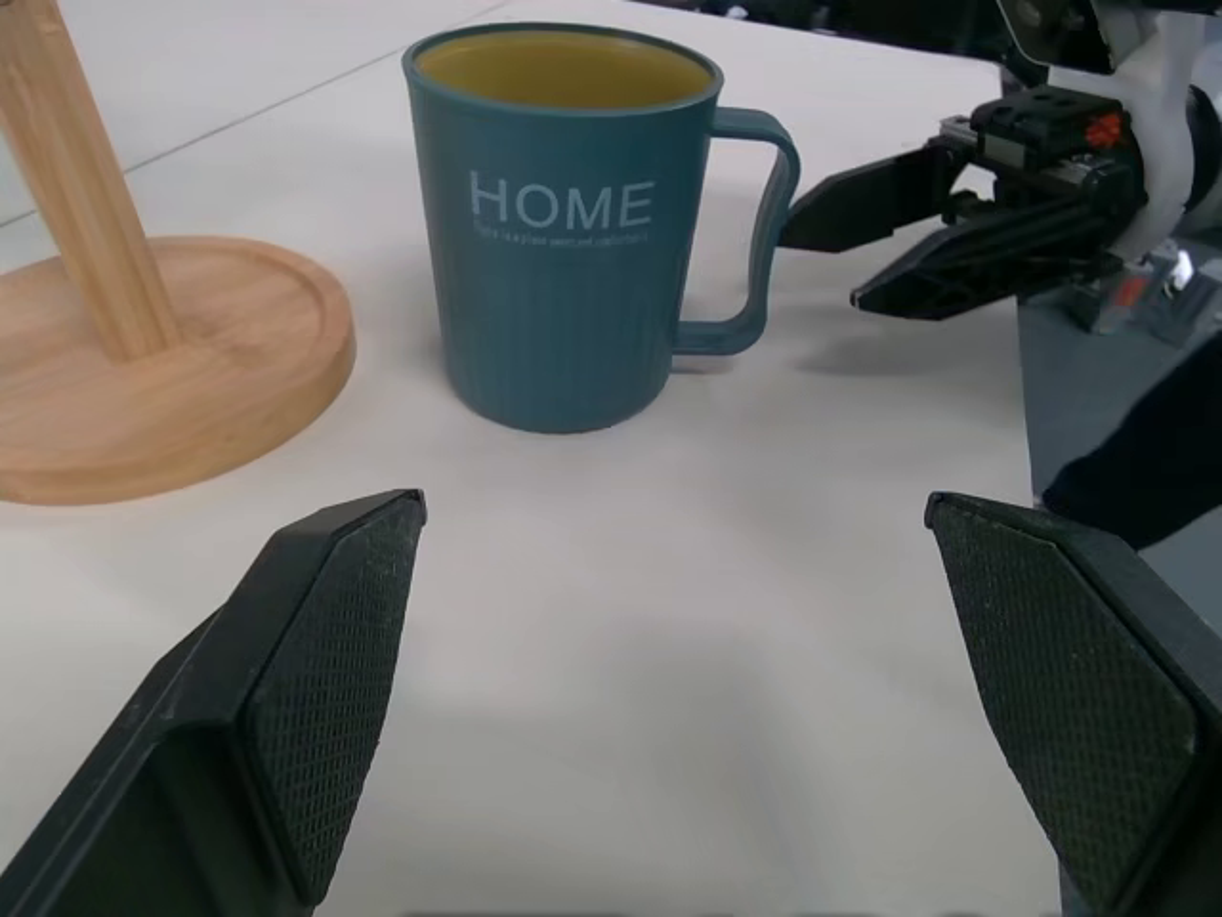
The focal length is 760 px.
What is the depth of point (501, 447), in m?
0.222
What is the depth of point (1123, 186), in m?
0.214
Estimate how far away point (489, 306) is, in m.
0.199
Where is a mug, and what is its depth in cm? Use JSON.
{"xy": [560, 220], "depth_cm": 17.9}
